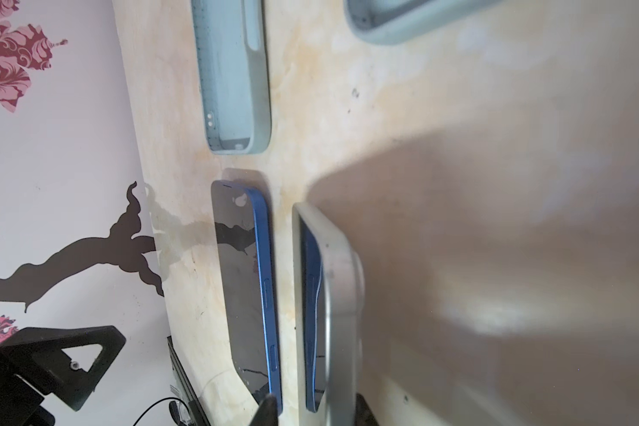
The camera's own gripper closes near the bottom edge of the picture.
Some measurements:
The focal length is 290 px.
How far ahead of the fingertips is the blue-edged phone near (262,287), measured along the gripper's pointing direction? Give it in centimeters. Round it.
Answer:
7 centimeters
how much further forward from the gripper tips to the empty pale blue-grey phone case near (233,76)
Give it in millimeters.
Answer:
122 millimeters
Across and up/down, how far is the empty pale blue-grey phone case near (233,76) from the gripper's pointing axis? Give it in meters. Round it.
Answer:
left by 0.04 meters / up by 0.09 meters
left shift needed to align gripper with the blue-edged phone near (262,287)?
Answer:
yes
